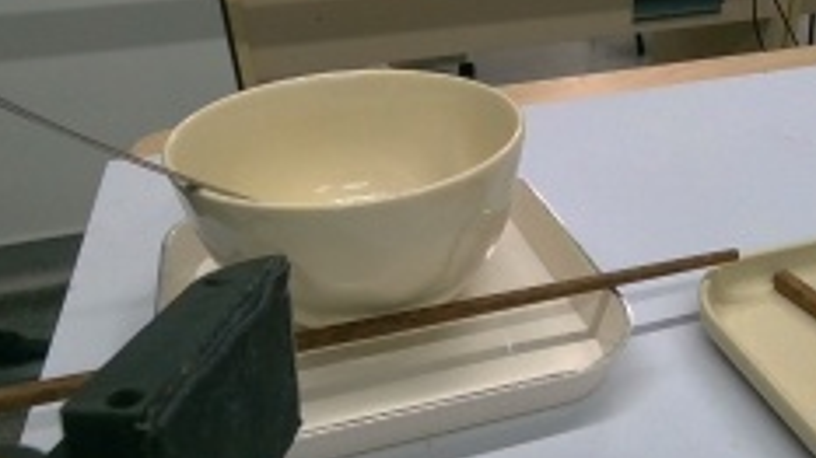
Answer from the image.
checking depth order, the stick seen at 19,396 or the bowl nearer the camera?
the stick
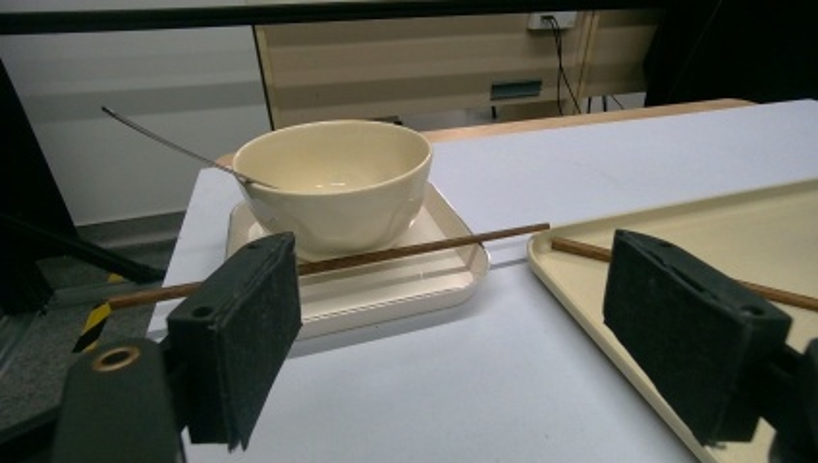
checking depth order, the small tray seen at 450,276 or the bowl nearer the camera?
the small tray
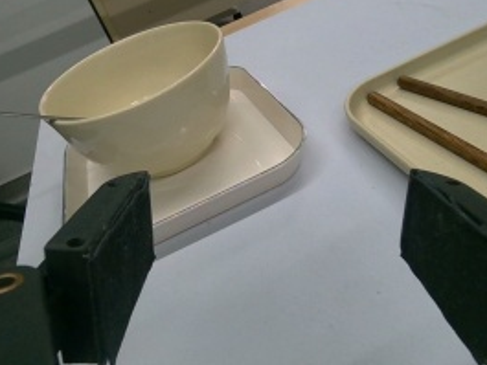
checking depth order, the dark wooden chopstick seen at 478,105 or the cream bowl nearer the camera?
the dark wooden chopstick
